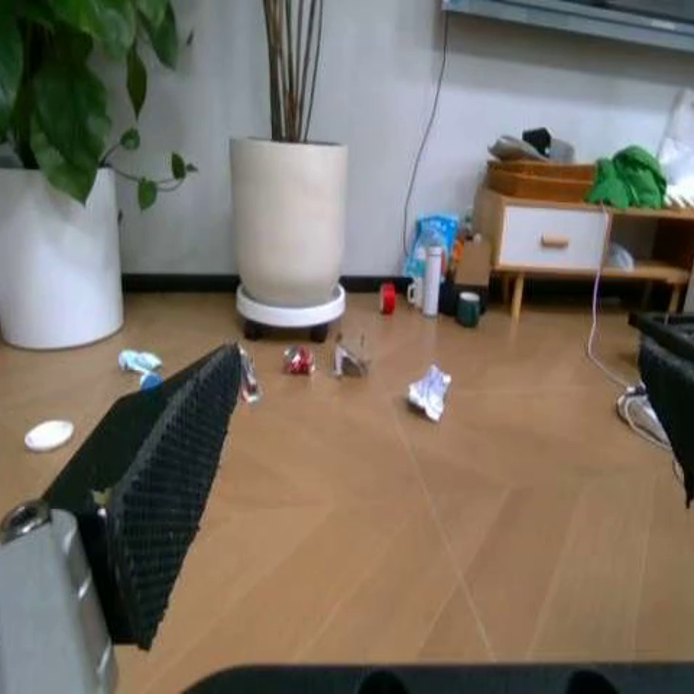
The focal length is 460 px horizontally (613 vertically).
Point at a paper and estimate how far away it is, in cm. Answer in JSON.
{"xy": [428, 392], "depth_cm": 130.3}
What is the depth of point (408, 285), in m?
2.167
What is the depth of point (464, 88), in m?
2.045
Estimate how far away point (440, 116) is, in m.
2.049
